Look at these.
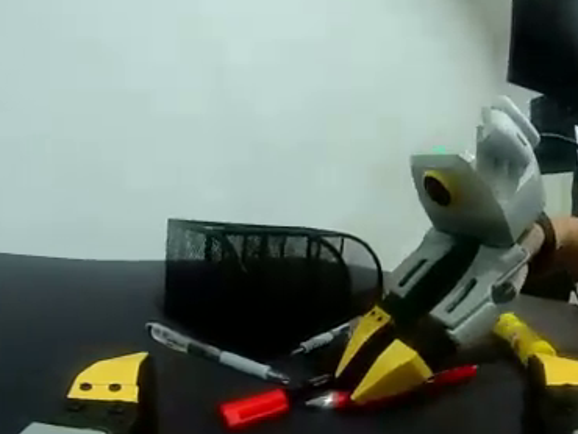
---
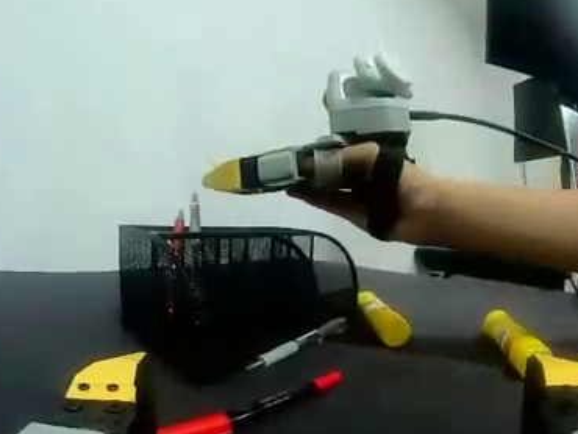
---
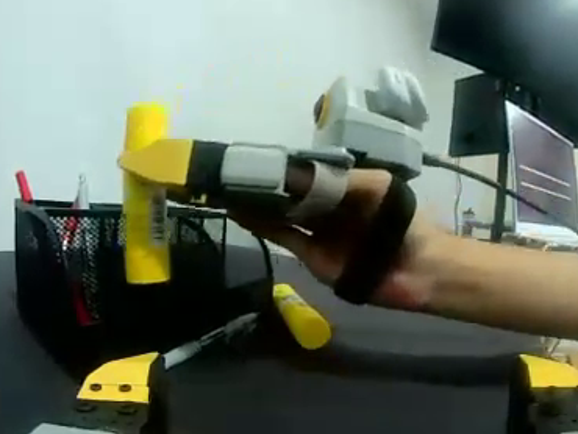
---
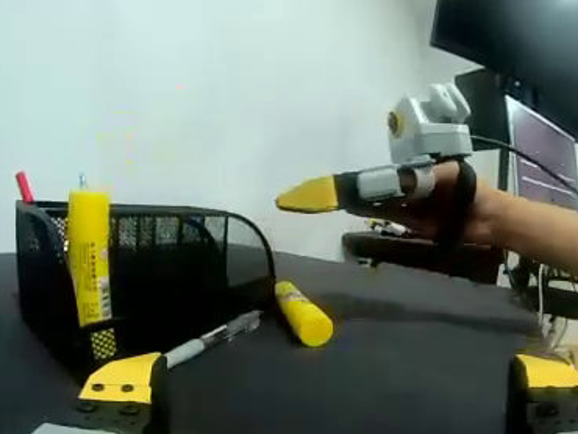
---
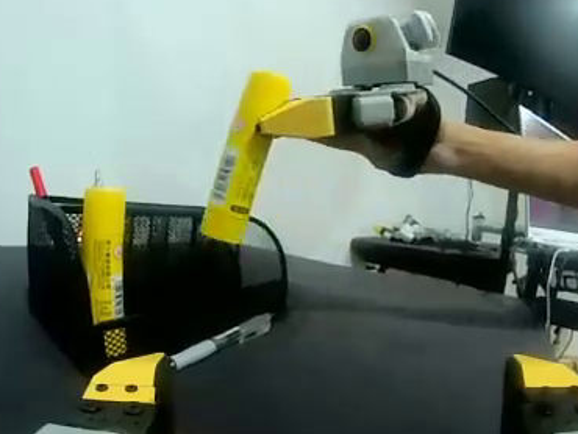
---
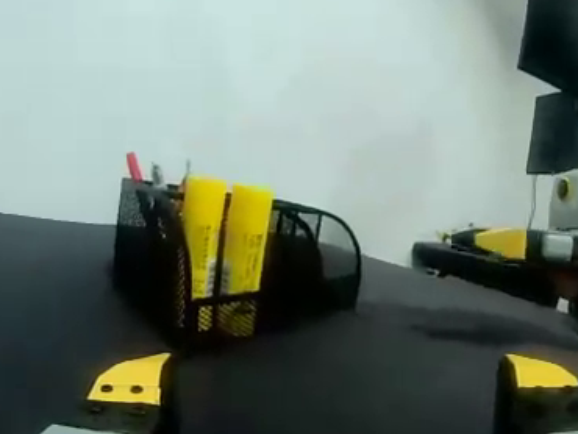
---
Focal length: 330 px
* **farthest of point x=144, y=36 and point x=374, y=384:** Point x=144, y=36.
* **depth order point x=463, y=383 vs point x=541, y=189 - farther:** Point x=541, y=189.
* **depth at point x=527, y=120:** 196.2 cm.
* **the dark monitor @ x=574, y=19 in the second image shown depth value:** 39.7 cm.
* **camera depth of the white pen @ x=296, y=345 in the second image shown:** 26.9 cm.
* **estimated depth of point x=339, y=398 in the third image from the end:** 18.0 cm.
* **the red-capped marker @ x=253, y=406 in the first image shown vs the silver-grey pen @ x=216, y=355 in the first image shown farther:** The silver-grey pen.
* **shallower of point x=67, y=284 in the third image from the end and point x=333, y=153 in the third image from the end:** Point x=67, y=284 in the third image from the end.
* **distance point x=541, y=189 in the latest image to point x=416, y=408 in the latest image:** 239.4 cm.
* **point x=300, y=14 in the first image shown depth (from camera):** 79.8 cm.
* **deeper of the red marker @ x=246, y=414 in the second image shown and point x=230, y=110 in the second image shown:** Point x=230, y=110 in the second image shown.
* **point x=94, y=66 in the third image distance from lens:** 49.8 cm.
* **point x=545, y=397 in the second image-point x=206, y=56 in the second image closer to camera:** Point x=545, y=397 in the second image.
